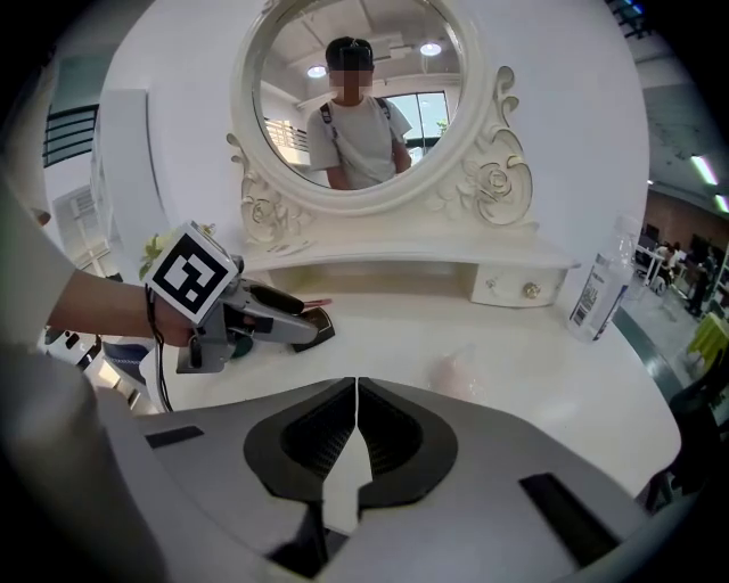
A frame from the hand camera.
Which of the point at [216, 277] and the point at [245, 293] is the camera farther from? The point at [245, 293].
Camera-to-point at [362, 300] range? About 31.9 cm.
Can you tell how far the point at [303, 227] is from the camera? About 38.4 cm.
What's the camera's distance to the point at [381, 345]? About 22.0 cm.
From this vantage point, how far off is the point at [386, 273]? About 38.9 cm.
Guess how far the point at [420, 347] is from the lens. About 20.6 cm.
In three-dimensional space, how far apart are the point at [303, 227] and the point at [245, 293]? About 26.2 cm.
